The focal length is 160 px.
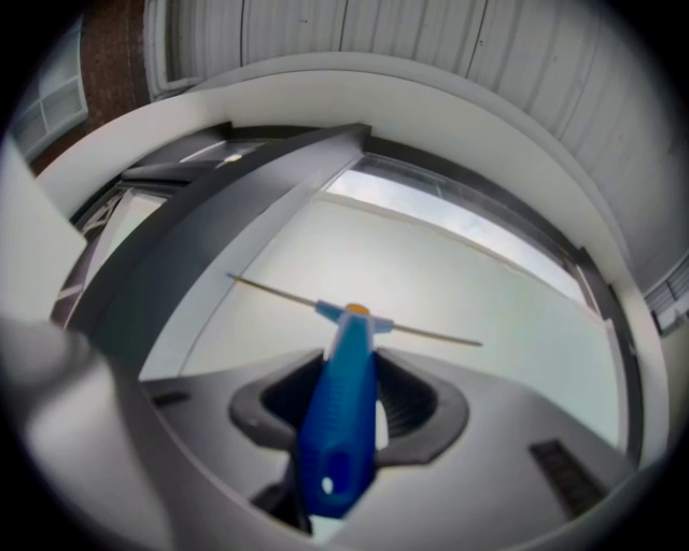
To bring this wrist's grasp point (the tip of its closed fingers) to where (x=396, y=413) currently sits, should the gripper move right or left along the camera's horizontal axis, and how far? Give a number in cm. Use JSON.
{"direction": "right", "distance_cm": 3.6}

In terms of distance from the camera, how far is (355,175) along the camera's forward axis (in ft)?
1.727

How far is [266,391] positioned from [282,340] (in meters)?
0.132

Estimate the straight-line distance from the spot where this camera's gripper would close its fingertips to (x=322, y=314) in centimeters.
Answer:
6.2

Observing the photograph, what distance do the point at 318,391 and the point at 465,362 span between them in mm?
212

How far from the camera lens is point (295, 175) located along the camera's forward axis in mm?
259

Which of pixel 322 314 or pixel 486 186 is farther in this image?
pixel 486 186

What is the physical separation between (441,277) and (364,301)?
0.152m

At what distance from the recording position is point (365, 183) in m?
0.501

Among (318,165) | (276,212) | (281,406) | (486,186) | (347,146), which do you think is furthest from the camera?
(486,186)

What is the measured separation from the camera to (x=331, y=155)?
1.179ft

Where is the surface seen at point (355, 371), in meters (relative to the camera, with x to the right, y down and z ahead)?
(0.005, 0.061, 0.089)

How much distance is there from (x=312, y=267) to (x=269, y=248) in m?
0.086

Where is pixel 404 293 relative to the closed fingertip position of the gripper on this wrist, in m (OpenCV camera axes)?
(0.091, -0.020, 0.126)

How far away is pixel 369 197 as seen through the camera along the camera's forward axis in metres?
0.448

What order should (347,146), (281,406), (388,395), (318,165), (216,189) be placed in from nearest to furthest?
(281,406)
(388,395)
(216,189)
(318,165)
(347,146)

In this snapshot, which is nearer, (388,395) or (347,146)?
(388,395)

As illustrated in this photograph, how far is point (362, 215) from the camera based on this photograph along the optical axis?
0.334 m

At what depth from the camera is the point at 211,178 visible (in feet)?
0.500

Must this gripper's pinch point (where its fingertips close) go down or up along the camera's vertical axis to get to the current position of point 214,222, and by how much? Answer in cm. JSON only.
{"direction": "up", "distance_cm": 10.7}

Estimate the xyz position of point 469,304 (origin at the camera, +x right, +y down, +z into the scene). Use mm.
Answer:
(207, 55, 234)

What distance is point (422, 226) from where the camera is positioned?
0.340 m

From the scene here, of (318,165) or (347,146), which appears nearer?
(318,165)

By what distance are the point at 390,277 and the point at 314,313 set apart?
0.126 meters

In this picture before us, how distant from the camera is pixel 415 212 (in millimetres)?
437

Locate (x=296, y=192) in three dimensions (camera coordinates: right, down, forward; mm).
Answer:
(-98, -152, 283)

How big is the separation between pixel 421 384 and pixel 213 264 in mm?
225
